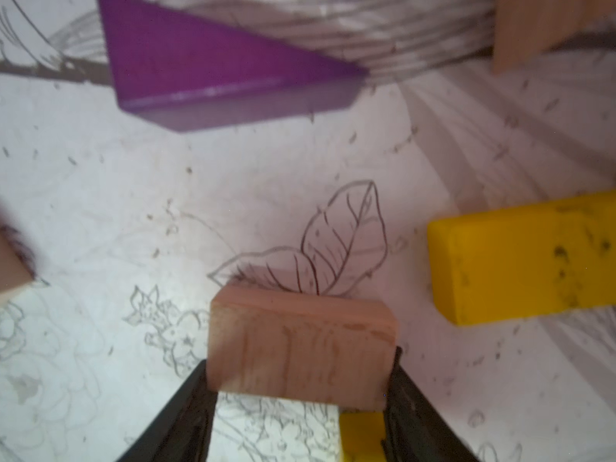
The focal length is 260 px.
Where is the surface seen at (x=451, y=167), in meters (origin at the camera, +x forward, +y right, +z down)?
(0.089, 0.048, -0.020)

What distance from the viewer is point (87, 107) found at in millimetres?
85

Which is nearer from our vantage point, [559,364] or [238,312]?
[238,312]

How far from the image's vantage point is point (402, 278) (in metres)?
0.095

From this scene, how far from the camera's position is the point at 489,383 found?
0.102 m

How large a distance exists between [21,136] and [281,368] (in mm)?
117

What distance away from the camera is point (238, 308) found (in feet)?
0.258

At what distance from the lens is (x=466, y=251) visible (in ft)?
0.260

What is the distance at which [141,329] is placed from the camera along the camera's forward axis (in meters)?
0.098

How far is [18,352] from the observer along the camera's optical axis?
9.9 centimetres

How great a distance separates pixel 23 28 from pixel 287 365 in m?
0.135

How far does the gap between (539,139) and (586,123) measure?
15 mm

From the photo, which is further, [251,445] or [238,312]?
[251,445]

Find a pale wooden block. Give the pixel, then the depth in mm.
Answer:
[301, 332], 80 mm

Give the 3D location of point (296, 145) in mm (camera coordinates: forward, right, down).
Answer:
(87, -4, -27)

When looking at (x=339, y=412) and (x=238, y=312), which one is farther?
(x=339, y=412)

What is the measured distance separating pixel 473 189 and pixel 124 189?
0.398 ft

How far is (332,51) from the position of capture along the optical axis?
0.083 m
